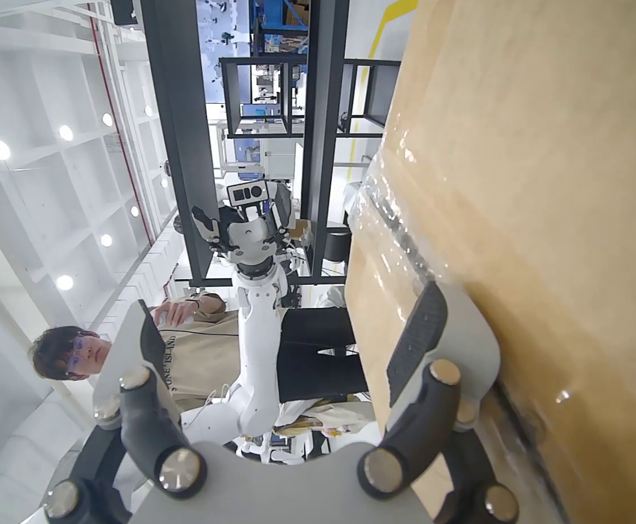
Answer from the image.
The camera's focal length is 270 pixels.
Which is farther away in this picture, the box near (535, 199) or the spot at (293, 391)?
spot at (293, 391)
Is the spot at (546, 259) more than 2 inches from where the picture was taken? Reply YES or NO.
YES
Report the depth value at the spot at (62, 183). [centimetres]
357.4
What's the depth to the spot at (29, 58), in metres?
2.907
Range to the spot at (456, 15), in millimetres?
96
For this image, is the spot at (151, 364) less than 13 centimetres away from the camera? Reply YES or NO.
YES
